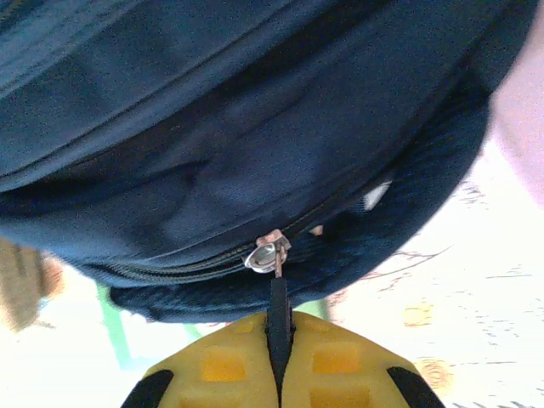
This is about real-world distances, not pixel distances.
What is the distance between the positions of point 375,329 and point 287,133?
146 mm

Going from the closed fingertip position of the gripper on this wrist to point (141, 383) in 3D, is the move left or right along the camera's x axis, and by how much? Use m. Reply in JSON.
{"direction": "left", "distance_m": 0.025}

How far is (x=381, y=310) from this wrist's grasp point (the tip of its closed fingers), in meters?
0.118

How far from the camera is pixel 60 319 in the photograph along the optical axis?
9.60 inches

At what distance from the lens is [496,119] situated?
0.546 ft

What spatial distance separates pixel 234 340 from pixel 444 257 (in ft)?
0.482

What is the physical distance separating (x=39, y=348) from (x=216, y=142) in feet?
0.852

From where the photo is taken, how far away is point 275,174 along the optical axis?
98 mm

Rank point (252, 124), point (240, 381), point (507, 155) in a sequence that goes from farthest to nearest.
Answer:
point (507, 155)
point (252, 124)
point (240, 381)

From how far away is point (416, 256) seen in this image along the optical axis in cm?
18.3

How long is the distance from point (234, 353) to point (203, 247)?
0.129ft

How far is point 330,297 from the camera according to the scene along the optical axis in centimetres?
19.6

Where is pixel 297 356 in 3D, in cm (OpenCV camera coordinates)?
(0.5, 3.1, 6.7)

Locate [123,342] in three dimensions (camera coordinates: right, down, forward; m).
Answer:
(-0.100, 0.093, 0.219)

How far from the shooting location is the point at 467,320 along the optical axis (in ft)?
0.594

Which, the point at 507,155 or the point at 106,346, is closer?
the point at 507,155

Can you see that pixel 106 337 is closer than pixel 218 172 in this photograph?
No

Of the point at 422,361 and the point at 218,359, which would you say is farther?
the point at 422,361

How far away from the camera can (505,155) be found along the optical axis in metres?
0.168

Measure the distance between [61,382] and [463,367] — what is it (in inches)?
11.02

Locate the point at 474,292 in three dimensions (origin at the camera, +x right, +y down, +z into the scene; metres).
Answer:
(0.109, 0.048, 0.178)

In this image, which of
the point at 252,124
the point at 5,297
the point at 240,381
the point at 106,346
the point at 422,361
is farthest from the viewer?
the point at 106,346

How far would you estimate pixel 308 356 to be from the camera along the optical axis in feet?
0.226

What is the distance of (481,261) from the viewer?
0.577 feet

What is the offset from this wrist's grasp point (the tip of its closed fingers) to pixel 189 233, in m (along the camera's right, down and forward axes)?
(-0.026, -0.027, 0.005)

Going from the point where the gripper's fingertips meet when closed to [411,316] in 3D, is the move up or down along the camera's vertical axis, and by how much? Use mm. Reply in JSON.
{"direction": "down", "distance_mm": 29}

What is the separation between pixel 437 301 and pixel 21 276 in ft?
0.871
